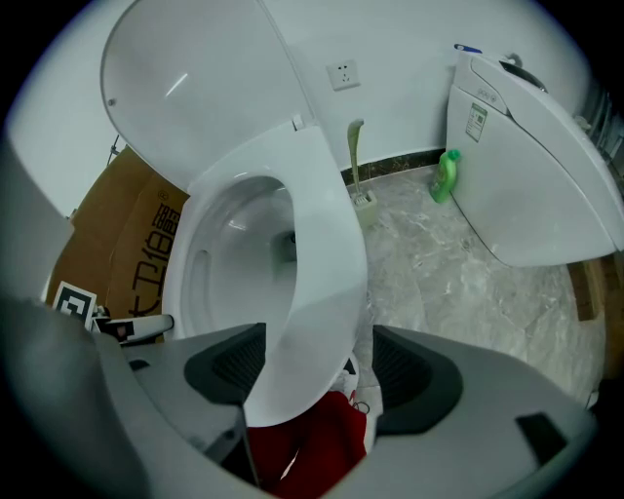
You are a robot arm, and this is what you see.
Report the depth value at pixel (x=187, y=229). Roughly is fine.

10 in

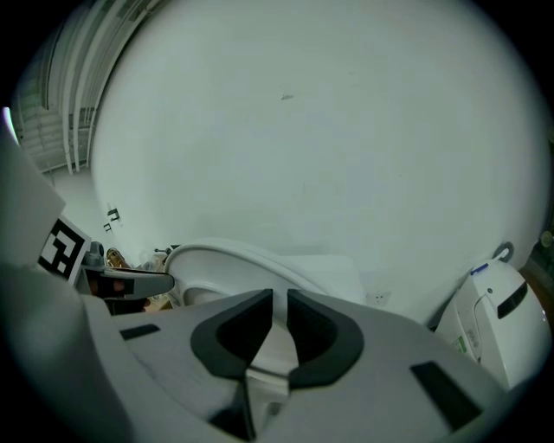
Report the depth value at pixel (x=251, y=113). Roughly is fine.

10 in

